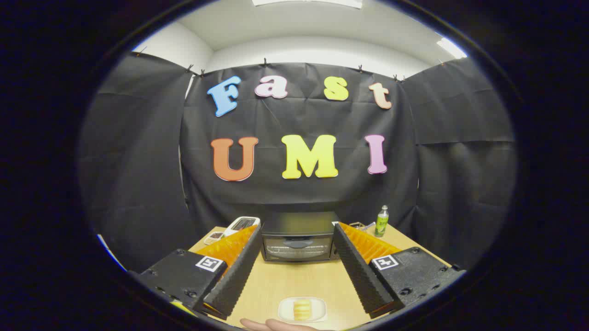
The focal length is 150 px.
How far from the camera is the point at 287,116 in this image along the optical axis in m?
0.942

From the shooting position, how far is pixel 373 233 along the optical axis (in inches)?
27.95

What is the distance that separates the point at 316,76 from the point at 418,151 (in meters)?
1.065

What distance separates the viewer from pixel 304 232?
49.5cm

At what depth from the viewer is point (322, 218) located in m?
0.625

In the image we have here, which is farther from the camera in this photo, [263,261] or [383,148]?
[383,148]

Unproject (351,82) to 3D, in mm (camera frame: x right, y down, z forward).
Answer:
(434, -823, 961)

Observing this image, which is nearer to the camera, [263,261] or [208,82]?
[263,261]

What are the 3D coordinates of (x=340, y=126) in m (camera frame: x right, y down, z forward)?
(0.291, -0.359, 0.969)

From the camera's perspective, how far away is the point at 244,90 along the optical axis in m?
0.909

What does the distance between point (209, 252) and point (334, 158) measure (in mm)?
930

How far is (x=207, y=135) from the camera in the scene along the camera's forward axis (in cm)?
86.9

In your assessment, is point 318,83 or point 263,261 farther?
point 318,83

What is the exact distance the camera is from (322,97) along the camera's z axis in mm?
958

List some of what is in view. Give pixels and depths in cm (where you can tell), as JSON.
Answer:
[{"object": "small white plate", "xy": [285, 313]}, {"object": "small dish", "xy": [214, 236], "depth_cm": 66.0}, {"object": "green bottle", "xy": [381, 221], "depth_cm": 64.7}, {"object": "dark toaster oven", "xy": [298, 238], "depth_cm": 47.6}]

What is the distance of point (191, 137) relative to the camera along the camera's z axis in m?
0.823

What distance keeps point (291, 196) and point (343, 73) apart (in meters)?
1.183

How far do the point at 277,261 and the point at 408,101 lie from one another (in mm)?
1628
